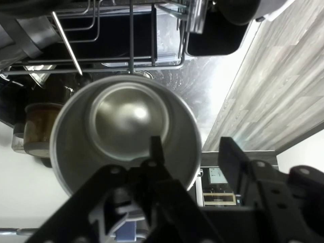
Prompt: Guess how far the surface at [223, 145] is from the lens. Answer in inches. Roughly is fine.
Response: Approx. 6 in

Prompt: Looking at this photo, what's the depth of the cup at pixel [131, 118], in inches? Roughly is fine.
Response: Approx. 8 in

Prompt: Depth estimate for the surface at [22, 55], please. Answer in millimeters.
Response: Approx. 255 mm

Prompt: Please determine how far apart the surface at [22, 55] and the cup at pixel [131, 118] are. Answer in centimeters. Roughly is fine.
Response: Approx. 15 cm

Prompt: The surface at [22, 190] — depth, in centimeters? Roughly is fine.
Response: Approx. 67 cm

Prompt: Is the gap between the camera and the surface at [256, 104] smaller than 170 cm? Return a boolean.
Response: False

